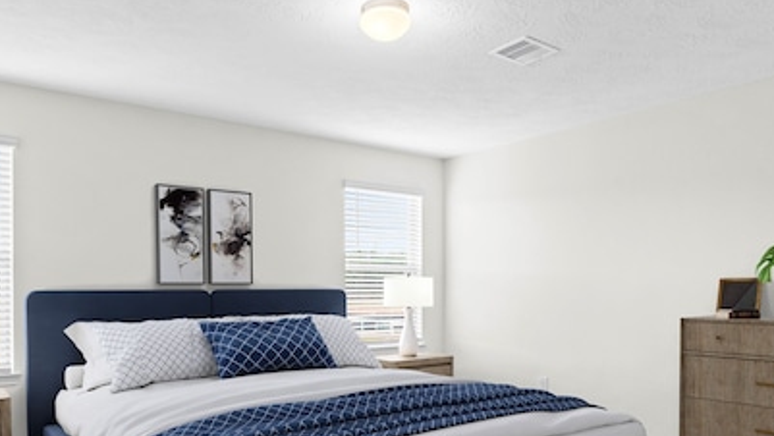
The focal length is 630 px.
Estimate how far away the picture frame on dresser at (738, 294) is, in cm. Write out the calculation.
Endpoints: (716, 296), (761, 296)
Real size: about 27.6 cm
Size in pixels = 761 - 716 = 45 px
Distance from the camera = focal length * real size / size in pixels = 630 * 27.6 / 45 = 386.4 cm
